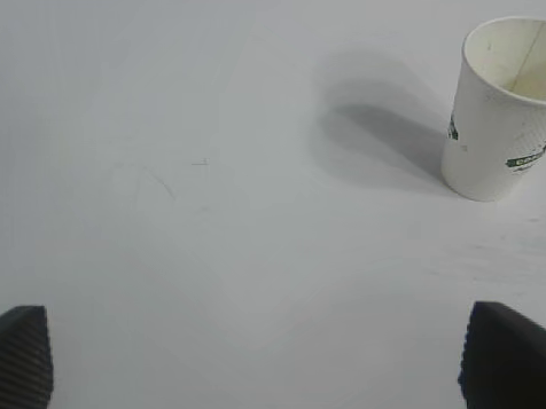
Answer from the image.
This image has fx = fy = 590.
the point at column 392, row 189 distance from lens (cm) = 45.2
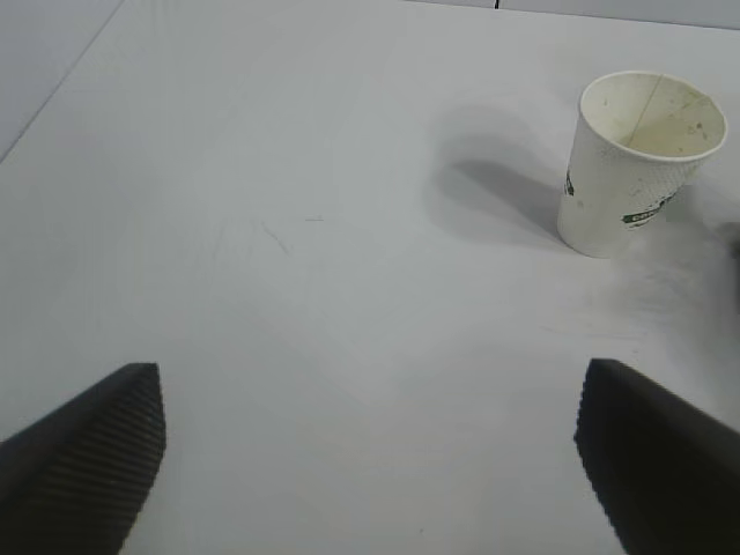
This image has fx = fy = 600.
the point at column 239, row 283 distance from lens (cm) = 42.6
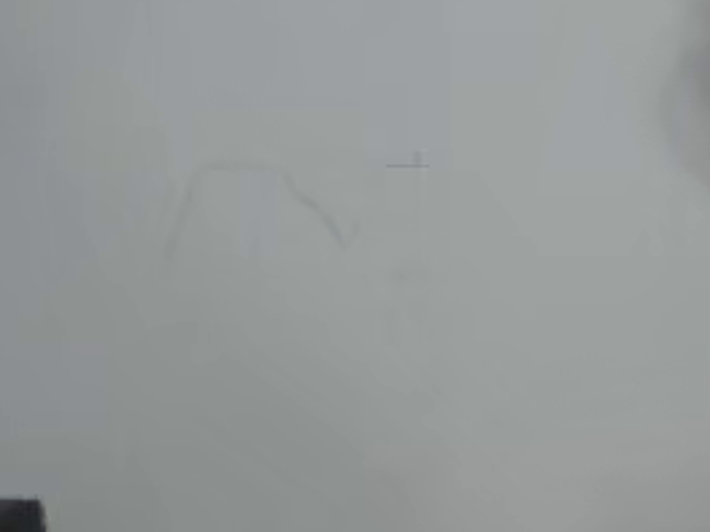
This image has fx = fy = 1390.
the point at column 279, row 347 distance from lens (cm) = 42.6
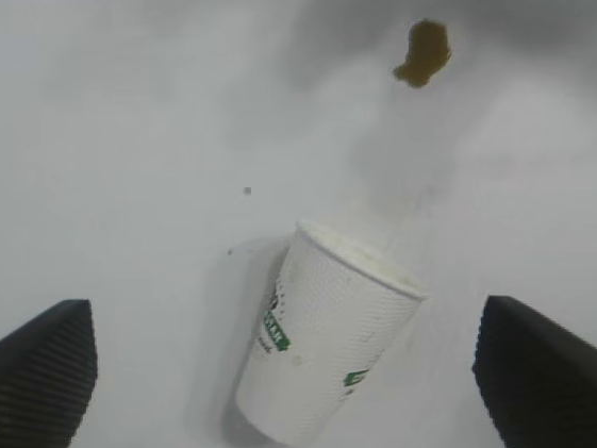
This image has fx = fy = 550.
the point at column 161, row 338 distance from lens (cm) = 38.2
